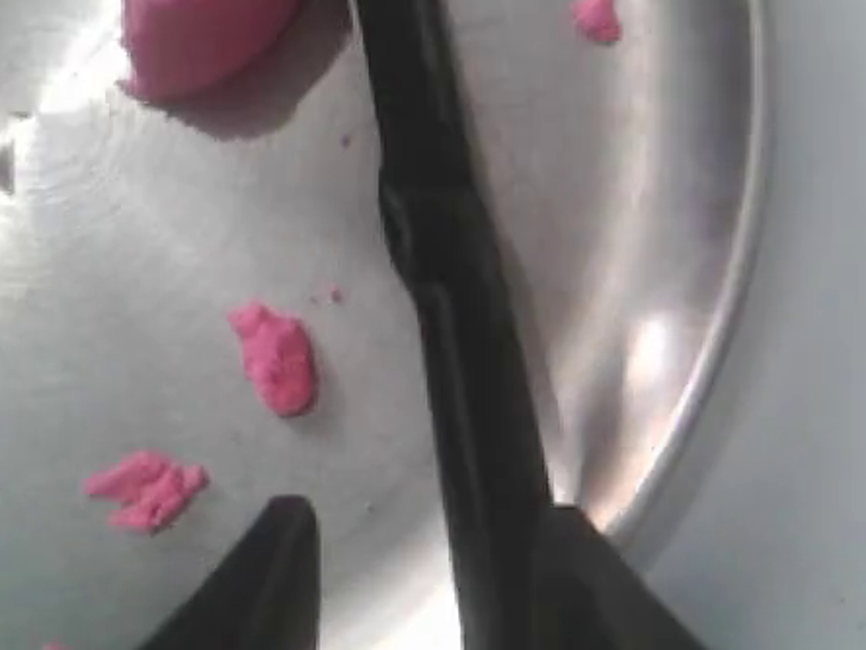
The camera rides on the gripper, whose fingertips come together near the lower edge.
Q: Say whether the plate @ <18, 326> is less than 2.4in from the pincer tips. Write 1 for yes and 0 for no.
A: 0
